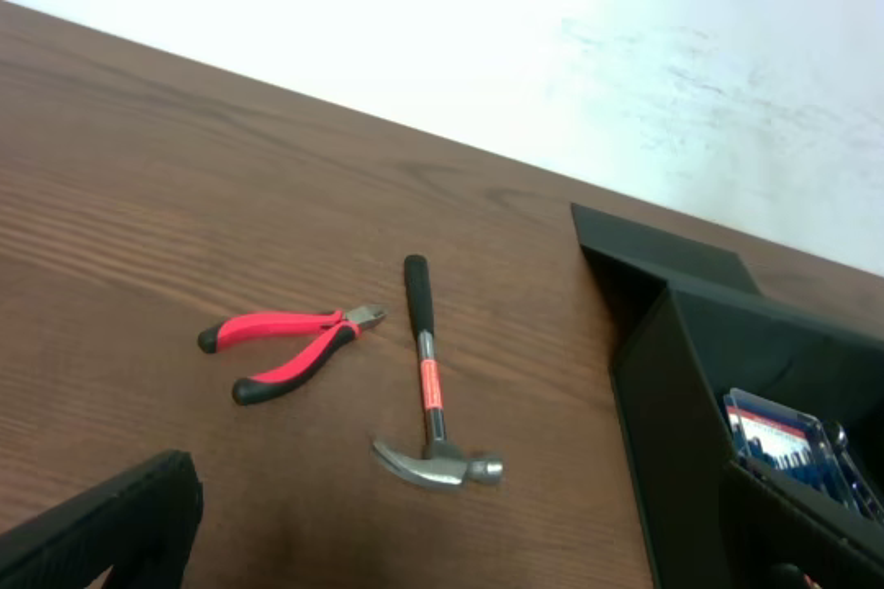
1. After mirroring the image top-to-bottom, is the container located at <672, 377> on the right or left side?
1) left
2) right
2
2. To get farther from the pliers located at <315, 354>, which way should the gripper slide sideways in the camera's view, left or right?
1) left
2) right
2
